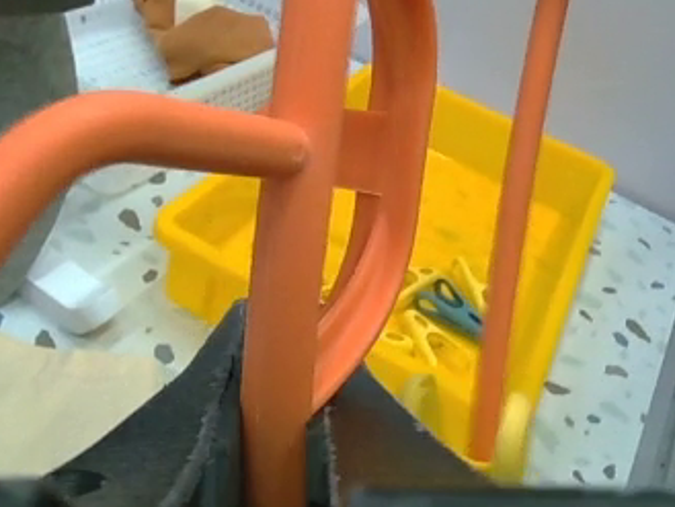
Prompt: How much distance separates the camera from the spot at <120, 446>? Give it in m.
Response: about 0.085 m

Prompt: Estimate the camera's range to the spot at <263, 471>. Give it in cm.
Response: about 8.9 cm

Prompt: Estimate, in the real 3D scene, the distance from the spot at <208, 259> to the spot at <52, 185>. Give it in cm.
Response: about 39.8 cm

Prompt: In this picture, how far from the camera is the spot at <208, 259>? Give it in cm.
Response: about 46.6 cm

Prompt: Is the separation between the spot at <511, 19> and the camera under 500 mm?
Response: no

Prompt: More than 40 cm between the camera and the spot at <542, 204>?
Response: yes

